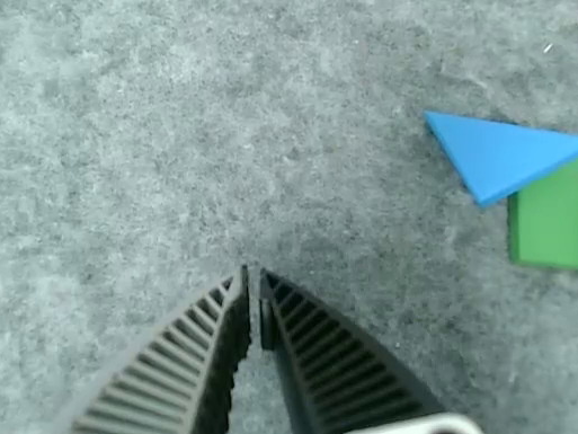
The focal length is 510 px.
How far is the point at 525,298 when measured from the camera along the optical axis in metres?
0.14

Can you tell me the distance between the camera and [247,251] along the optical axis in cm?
14.4

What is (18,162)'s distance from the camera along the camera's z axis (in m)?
0.15

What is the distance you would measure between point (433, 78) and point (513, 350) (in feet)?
0.27

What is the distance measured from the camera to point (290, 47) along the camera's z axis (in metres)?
0.16

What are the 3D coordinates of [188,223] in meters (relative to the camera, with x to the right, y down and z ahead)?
(-0.028, 0.002, 0.146)

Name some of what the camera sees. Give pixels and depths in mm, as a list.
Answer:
- blue triangle (501,155): 135 mm

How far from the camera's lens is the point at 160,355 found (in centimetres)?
9.6

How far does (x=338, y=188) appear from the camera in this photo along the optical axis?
147 mm

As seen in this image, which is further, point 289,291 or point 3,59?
point 3,59

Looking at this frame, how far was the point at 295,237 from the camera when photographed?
145 mm

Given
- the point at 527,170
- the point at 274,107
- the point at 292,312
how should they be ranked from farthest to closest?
the point at 274,107 → the point at 527,170 → the point at 292,312

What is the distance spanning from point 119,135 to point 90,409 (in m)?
0.09

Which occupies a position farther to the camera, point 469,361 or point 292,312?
point 469,361

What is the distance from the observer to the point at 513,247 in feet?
0.46

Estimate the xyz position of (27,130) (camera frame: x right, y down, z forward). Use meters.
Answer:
(-0.077, -0.026, 0.152)

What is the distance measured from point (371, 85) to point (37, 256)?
108 millimetres

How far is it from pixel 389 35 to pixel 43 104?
10.7cm
